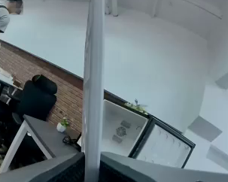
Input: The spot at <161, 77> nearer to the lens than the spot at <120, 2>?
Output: Yes
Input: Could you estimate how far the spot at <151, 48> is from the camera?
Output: About 166cm from the camera.
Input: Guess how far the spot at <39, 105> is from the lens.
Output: 121cm.
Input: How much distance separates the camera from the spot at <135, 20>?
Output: Maybe 188cm.
